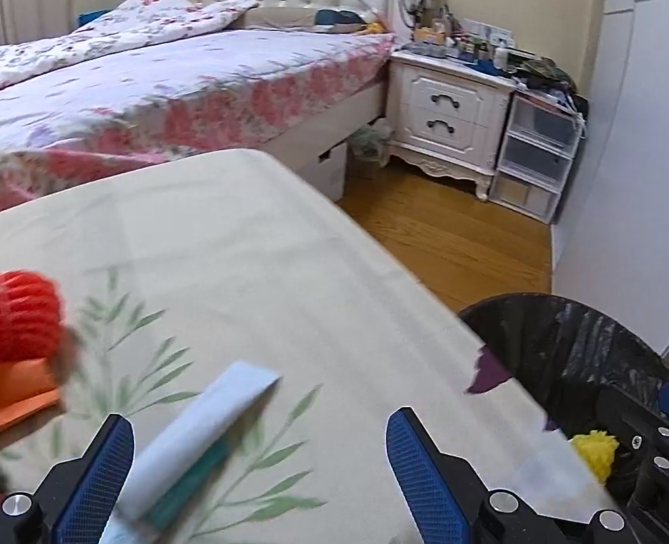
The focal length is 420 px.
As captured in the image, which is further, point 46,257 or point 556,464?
point 46,257

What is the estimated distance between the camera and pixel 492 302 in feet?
1.197

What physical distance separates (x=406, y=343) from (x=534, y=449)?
8.6cm

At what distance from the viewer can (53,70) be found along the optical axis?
3.354 ft

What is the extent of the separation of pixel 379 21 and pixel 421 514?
2.188m

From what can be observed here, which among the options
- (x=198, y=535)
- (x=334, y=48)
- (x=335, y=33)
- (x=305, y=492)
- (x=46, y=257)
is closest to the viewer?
(x=198, y=535)

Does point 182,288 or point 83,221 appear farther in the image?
point 83,221

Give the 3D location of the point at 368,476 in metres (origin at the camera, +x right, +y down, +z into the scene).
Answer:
(0.016, 0.081, 0.151)

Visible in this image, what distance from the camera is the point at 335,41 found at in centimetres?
140.4

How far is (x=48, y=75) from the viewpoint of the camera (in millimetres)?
909

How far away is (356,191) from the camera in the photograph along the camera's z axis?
5.574 feet

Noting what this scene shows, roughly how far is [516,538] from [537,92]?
1.810 meters

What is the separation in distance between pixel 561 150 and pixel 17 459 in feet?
6.281

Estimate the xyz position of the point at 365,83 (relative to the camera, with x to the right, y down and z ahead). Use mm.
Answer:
(143, -724, 1484)

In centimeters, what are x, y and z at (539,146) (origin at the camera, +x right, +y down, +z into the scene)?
(90.4, -54.9, 157.9)

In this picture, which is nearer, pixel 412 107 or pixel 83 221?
pixel 83 221

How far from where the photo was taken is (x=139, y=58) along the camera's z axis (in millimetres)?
1004

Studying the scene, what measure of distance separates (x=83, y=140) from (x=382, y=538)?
63.1cm

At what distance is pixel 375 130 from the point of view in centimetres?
165.6

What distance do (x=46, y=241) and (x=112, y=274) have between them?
83 millimetres

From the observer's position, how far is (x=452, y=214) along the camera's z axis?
166.5cm

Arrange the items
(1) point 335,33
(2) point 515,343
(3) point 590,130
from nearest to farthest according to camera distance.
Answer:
(2) point 515,343
(3) point 590,130
(1) point 335,33

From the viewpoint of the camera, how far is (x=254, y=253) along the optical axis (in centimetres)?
25.7
